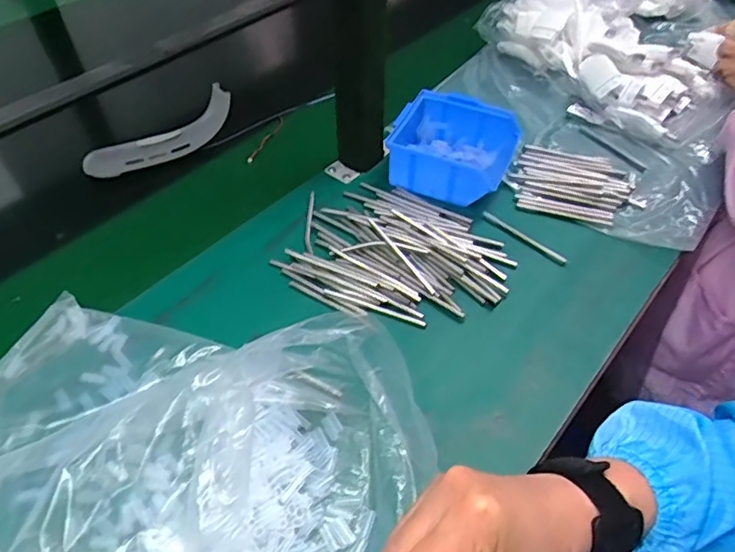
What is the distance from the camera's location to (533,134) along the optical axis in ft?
2.399

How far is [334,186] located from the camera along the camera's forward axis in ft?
2.166

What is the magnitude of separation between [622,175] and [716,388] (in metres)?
0.349

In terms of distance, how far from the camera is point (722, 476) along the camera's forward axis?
12.76 inches

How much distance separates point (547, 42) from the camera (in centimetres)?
77.8

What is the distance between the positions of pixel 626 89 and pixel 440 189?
0.961 ft

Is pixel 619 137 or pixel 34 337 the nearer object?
pixel 34 337

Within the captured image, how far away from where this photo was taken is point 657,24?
92.0 centimetres

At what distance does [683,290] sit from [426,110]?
1.393 ft

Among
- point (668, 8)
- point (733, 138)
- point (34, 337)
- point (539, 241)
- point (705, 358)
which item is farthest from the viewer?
point (668, 8)

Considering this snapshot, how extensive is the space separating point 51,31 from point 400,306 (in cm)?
112.8

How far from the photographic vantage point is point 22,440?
44.2cm

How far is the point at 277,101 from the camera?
147.6cm

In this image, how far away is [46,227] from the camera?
122.9cm

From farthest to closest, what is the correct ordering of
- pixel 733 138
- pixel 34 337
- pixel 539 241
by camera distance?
1. pixel 733 138
2. pixel 539 241
3. pixel 34 337

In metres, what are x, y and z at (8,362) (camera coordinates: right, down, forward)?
(-0.321, 0.077, 0.485)

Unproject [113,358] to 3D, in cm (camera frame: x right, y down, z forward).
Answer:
(-23.2, 7.5, 49.4)

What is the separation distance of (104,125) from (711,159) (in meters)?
1.377

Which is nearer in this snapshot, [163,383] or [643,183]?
[163,383]

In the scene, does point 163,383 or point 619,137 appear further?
point 619,137

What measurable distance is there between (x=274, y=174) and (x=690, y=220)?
51.4 cm

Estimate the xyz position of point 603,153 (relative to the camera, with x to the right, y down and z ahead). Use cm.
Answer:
(30.6, -15.9, 70.3)

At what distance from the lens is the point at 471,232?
597 millimetres
